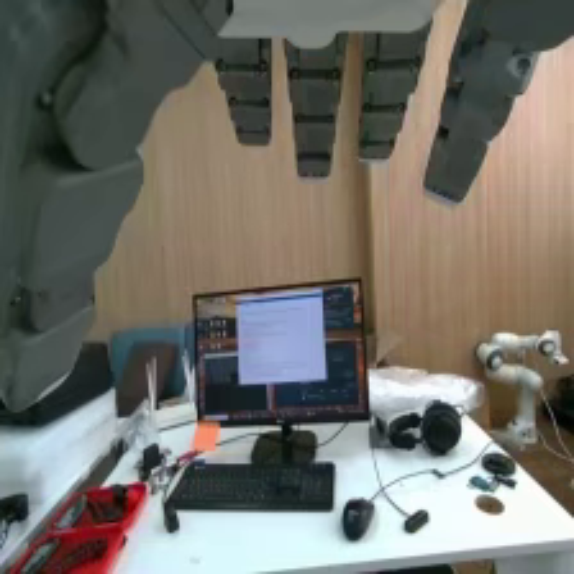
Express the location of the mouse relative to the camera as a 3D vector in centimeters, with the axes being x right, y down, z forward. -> (14.8, 38.6, 77.6)
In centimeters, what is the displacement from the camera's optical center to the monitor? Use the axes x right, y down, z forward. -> (-1.5, 16.6, 108.1)
